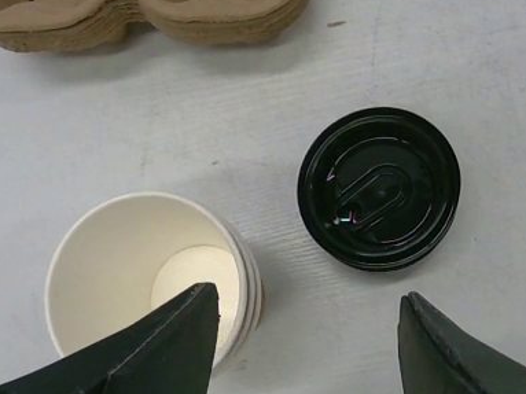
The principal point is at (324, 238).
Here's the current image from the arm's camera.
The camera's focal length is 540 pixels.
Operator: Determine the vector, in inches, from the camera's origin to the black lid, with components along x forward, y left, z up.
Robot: (12.1, -1.2, 1.4)
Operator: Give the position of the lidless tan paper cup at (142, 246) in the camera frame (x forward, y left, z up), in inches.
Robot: (11.0, 3.7, -0.2)
